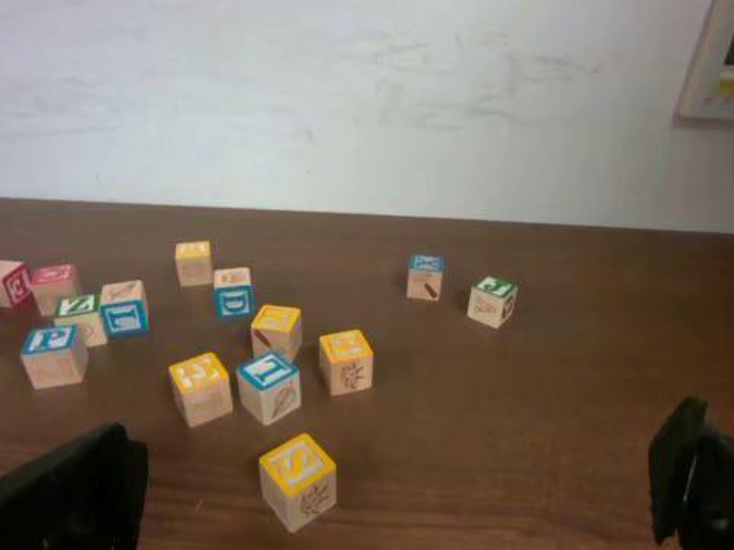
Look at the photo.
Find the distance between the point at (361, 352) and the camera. about 34.4 cm
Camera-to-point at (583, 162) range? about 59.1 cm
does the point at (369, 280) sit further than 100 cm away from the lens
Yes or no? no
